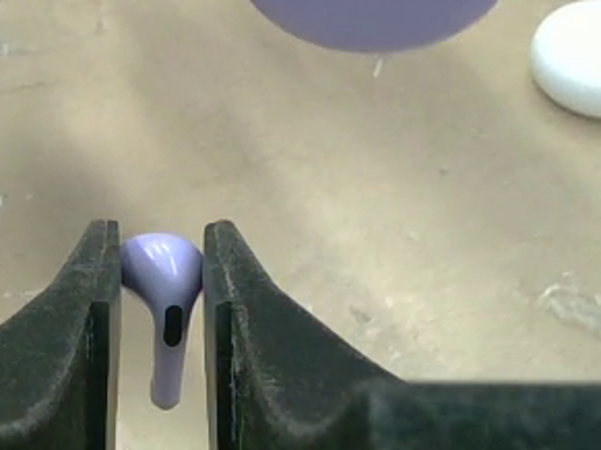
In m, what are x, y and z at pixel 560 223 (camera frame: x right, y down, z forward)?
(0.080, -0.001, 0.271)

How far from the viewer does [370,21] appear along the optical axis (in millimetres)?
142

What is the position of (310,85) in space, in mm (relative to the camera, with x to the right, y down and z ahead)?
(3, -53, 308)

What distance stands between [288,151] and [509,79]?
0.087 m

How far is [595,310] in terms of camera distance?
0.830ft

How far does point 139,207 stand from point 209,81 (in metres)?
0.064

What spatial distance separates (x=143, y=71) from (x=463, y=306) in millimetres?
152

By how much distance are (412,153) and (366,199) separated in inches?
1.01

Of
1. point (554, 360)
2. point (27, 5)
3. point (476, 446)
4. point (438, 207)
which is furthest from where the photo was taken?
point (27, 5)

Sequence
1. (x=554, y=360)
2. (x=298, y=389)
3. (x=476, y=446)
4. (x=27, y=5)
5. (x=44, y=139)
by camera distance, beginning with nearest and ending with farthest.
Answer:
1. (x=476, y=446)
2. (x=298, y=389)
3. (x=554, y=360)
4. (x=44, y=139)
5. (x=27, y=5)

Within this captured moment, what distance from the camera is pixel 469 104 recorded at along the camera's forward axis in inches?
11.86

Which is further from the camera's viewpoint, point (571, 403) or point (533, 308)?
point (533, 308)

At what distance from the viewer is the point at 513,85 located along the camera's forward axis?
1.005 feet

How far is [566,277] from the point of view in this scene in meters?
0.259

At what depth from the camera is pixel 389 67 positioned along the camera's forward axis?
313mm

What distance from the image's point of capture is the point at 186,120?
0.300 metres

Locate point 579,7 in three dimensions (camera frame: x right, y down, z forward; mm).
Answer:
(99, -78, 301)

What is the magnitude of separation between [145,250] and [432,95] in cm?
18.3

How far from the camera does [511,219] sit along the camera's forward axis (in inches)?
10.68

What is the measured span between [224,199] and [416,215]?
0.208ft

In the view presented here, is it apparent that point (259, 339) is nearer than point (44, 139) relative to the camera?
Yes

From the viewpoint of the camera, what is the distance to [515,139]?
29.1cm

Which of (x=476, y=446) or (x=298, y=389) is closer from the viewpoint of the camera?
(x=476, y=446)
